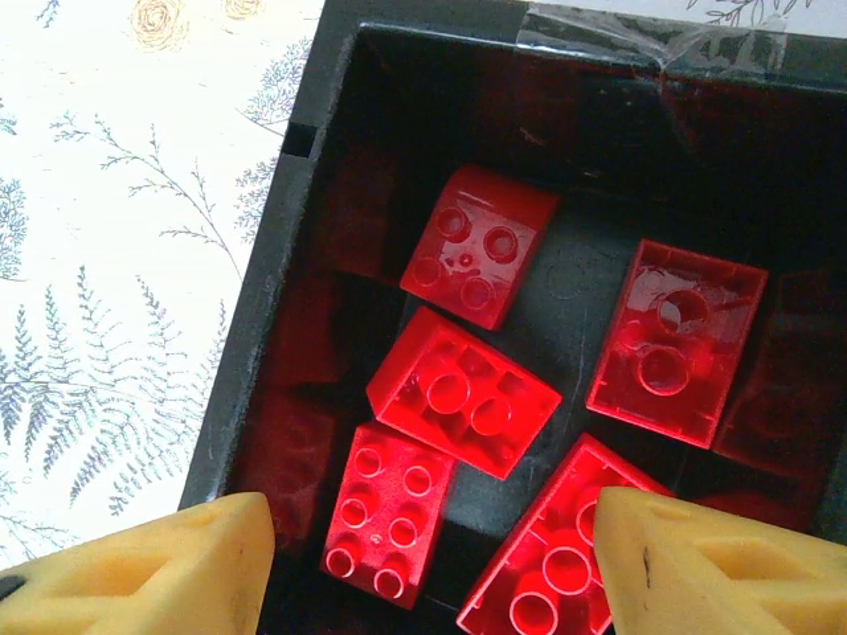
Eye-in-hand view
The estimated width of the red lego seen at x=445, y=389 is 3.2 centimetres.
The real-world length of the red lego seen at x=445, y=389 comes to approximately 4.8 centimetres.
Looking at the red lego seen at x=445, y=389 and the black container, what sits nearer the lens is the black container.
